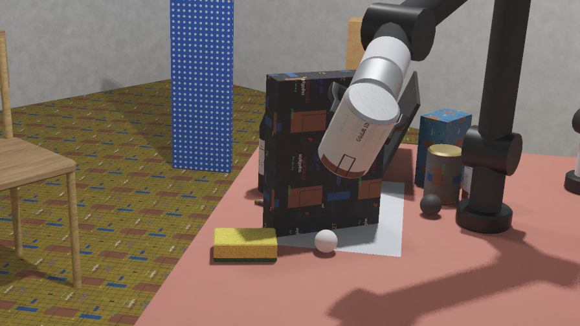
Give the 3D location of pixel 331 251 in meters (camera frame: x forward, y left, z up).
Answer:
(1.318, -0.071, -0.153)

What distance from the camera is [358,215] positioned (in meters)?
1.43

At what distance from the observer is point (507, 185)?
66.28 inches

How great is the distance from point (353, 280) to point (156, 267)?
1.71 meters

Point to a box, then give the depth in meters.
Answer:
(298, 163), 1.350 meters

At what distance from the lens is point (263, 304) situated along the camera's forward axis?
1146 millimetres

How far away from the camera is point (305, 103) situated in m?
1.32

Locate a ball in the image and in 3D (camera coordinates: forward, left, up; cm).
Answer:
[325,240], at (130.5, -6.2, -13.4)

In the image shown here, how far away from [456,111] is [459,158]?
175mm

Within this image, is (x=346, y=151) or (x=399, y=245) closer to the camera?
(x=346, y=151)

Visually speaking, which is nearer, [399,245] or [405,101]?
[399,245]

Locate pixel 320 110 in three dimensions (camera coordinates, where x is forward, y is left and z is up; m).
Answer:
(1.332, -0.053, 0.092)

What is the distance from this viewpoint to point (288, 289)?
3.922ft

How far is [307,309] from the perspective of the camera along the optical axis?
1.14 metres

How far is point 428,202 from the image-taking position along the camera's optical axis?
4.861 ft

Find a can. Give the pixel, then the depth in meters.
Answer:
[443,173], 1.537 meters

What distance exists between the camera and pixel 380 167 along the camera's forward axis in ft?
4.66

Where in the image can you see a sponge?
(245, 245)

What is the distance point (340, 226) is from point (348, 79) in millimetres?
279

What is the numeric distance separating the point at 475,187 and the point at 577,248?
21.0 centimetres

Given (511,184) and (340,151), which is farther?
(511,184)
